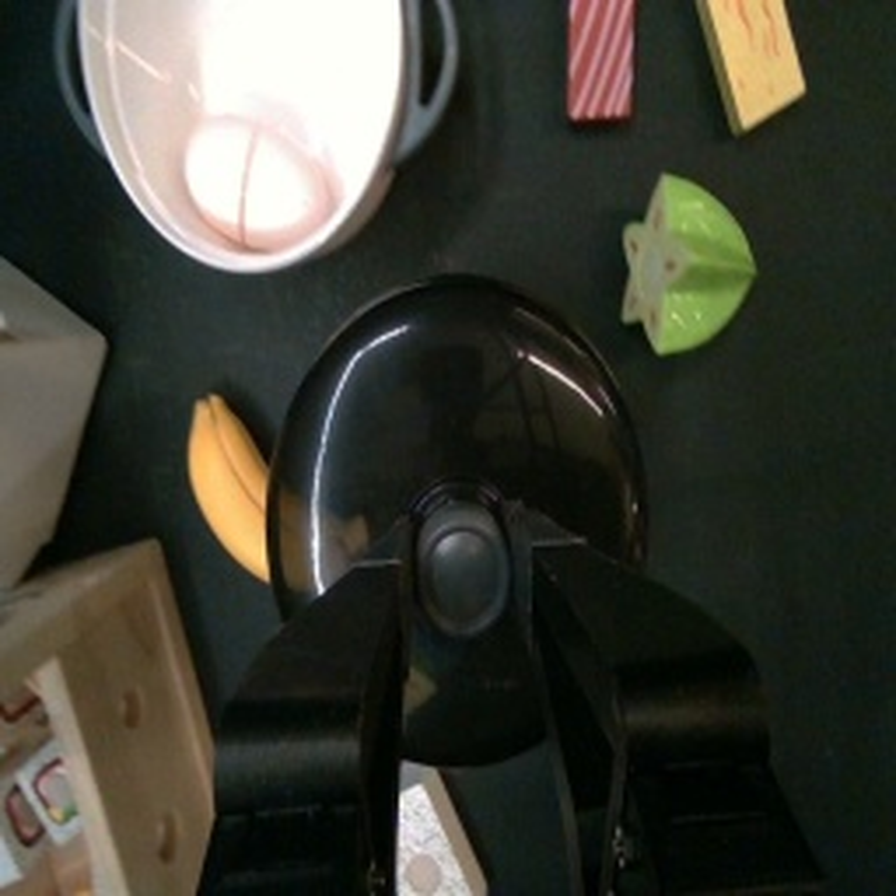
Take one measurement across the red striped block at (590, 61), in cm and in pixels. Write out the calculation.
Real span: about 2.5 cm
Edge pixels: (568, 61), (631, 61)
Span in pixels = 631 - 568 = 63 px
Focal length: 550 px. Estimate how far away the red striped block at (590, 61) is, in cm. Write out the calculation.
Distance from the camera = focal length * real span / span in pixels = 550 * 2.5 / 63 = 21.8 cm
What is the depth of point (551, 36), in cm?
23.3
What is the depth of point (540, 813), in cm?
28.6
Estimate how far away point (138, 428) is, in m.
0.28
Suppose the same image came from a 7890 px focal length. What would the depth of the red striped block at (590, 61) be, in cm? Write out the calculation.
Distance from the camera = focal length * real span / span in pixels = 7890 * 2.5 / 63 = 313.1 cm
